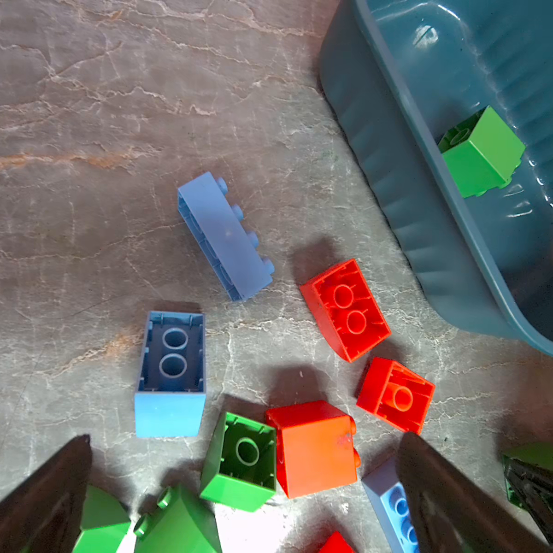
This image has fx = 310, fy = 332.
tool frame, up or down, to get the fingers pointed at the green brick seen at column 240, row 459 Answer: down
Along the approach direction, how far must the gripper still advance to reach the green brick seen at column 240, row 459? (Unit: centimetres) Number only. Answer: 4.1
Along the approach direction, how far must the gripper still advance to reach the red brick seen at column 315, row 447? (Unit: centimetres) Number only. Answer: 4.4
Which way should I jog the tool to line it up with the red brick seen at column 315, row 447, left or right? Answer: right
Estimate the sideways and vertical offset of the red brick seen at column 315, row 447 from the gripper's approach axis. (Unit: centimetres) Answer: 3.8 right and 5.8 down
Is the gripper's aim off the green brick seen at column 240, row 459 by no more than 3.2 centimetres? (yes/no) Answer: No
